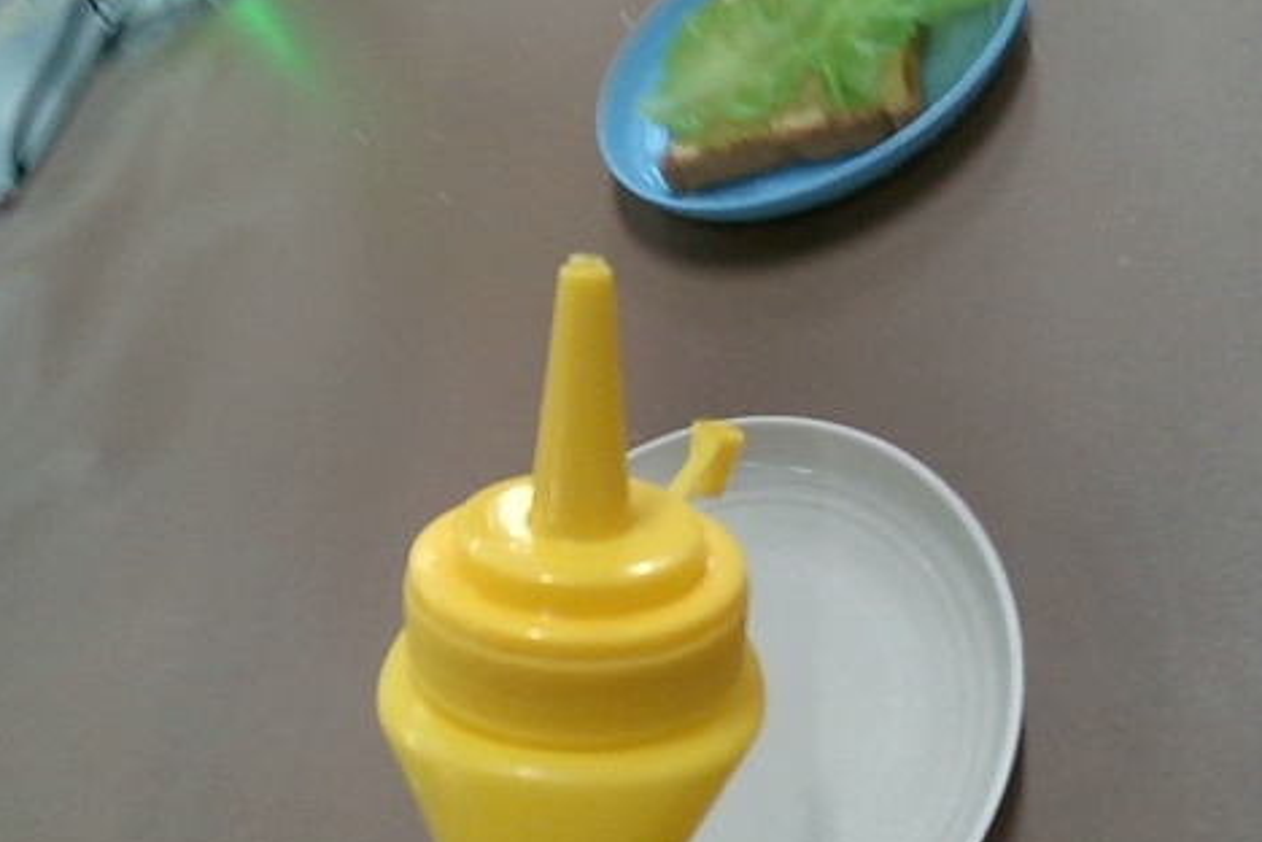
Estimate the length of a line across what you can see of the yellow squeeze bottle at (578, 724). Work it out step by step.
Actual span ≈ 4.2 cm
Opposite edges: (392, 648), (721, 782)
Span in pixels = sqrt((721 - 392)^2 + (782 - 648)^2) = 355 px
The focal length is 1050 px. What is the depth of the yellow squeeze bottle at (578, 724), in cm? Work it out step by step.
Distance from the camera = focal length * actual span / span in pixels = 1050 * 4.2 / 355 = 12.4 cm
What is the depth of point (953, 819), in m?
0.276
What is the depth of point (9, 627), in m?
0.572
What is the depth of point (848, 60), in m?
0.424
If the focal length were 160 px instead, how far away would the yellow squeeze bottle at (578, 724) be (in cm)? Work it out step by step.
Distance from the camera = focal length * actual span / span in pixels = 160 * 4.2 / 355 = 1.9 cm
